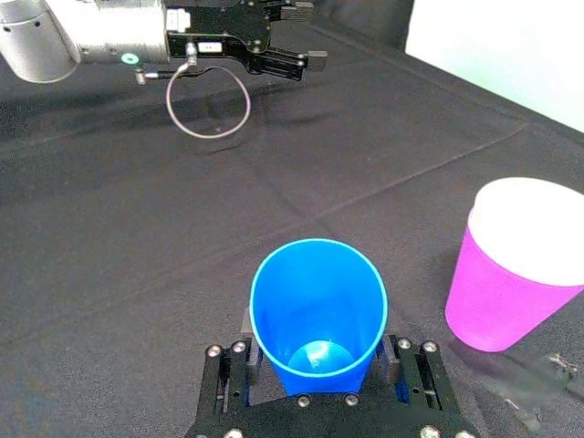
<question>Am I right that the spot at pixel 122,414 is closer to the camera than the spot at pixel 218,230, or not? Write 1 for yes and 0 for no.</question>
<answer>1</answer>
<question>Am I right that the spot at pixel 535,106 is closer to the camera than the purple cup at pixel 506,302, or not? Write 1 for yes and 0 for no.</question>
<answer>0</answer>
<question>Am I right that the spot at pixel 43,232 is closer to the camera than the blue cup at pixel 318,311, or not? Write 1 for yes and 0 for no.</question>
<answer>0</answer>
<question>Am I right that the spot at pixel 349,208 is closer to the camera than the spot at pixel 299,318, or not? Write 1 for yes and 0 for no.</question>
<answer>0</answer>
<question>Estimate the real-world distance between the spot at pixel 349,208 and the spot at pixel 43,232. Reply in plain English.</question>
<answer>approx 262 millimetres</answer>
